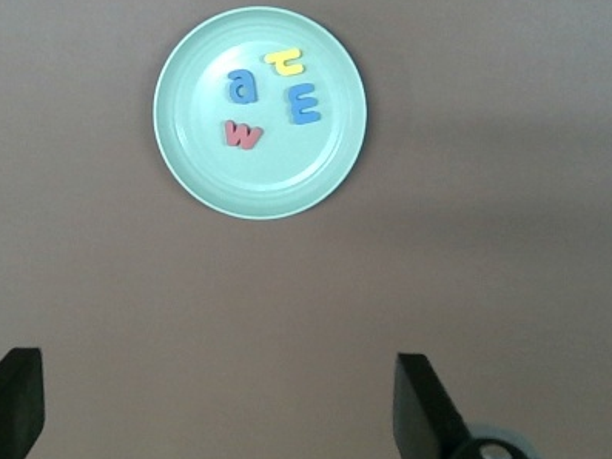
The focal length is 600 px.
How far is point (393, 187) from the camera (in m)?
0.59
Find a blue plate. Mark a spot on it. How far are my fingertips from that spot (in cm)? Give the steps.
Where the fingertips would meet: at (220, 383), depth ≈ 16.4 cm
Blue plate: at (261, 97), depth ≈ 57.6 cm
Forward = object depth - fingertip depth = 57.6 - 16.4 = 41.2 cm
Right of the fingertips ≈ 1.4 cm
Down from the fingertips ≈ -12.0 cm
Total distance = sqrt(forward^2 + right^2 + down^2) = sqrt(41.2^2 + 1.4^2 + (-12.0)^2) = 42.9 cm
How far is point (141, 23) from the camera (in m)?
0.58
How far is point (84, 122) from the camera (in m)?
0.59
